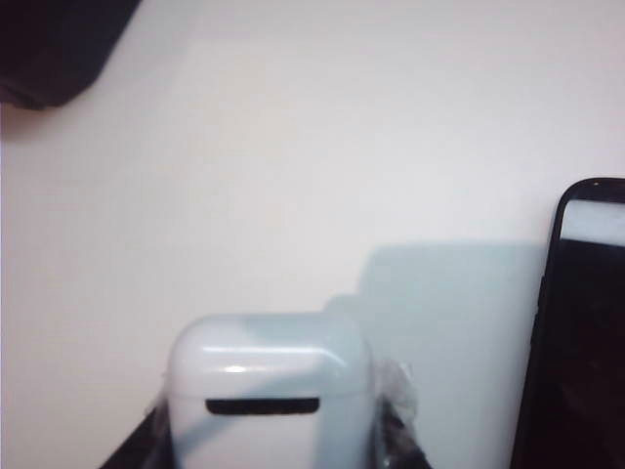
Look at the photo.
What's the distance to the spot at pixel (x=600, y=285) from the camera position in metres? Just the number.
0.155
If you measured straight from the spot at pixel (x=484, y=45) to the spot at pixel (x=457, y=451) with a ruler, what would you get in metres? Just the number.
0.188
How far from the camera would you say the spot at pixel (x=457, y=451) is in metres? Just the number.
0.164
